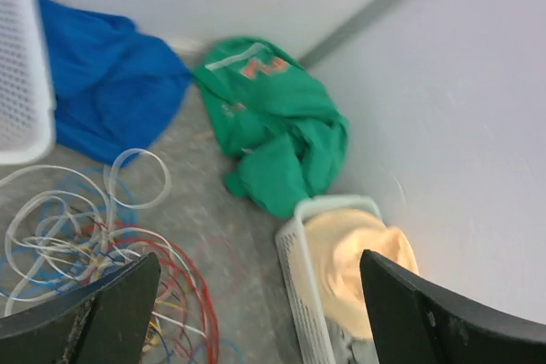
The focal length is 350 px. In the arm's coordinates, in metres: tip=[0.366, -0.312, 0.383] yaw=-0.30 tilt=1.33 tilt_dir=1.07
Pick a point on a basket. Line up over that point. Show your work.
Basket: pixel (10, 85)
Where the gripper would land: (63, 323)
Gap right in the image ≈ -0.114 m
Gap up in the image ≈ 0.243 m
Image right, in the arm's axes = (cos(yaw), sin(yaw)) = (cos(-0.30), sin(-0.30)) = (0.955, -0.296)
Image up, in the arm's axes = (-sin(yaw), cos(yaw)) = (0.296, 0.955)
Move = gap right * image right + gap up * image up = -0.114 * (0.955, -0.296) + 0.243 * (0.296, 0.955) = (-0.037, 0.266) m
Goal = tip + move = (0.366, -0.312) + (-0.037, 0.266) = (0.329, -0.046) m
Distance to move = sqrt((-0.037)^2 + 0.266^2) = 0.269 m
Lined up before moving (within 0.02 m)? 0.269 >= 0.02, so no
